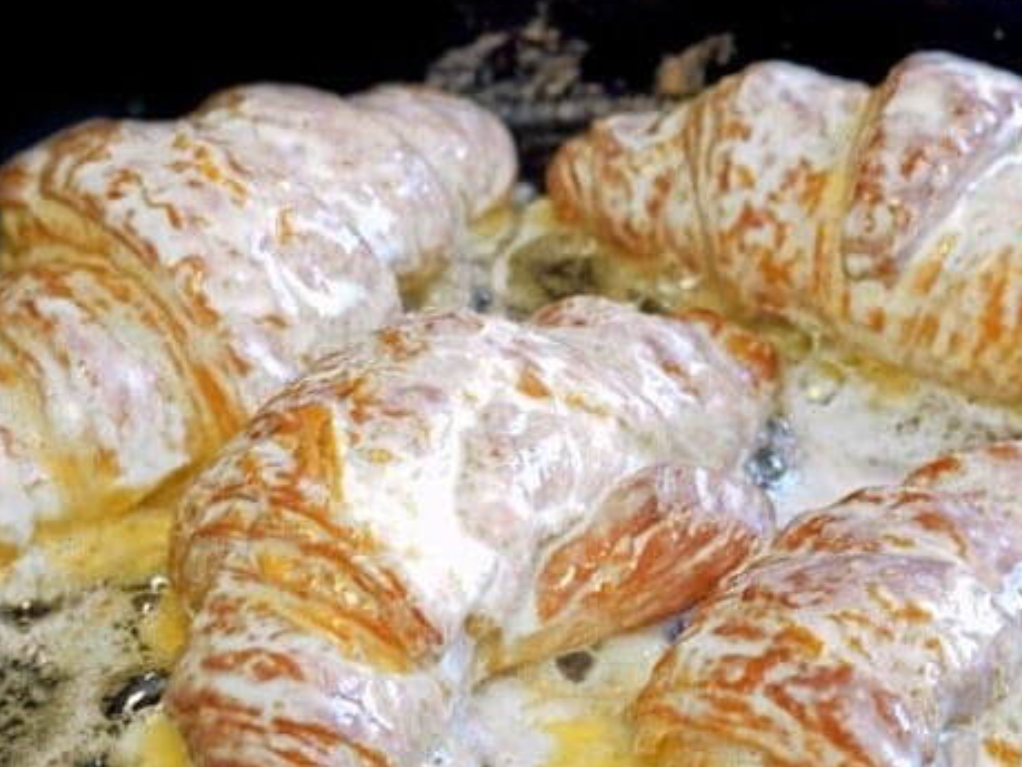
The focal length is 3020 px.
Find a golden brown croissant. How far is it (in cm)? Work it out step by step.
Position in the image: (438, 552)
Opposite edges: (189, 752), (718, 325)
Size in pixels = √((718 − 189)² + (752 − 325)²) = 680 px
True size ≈ 10.0 cm
Depth = focal length × true size / size in pixels = 3020 × 10.0 / 680 = 44.4 cm
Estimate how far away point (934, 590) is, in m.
0.427
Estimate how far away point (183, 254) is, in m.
0.481
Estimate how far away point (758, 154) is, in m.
0.521
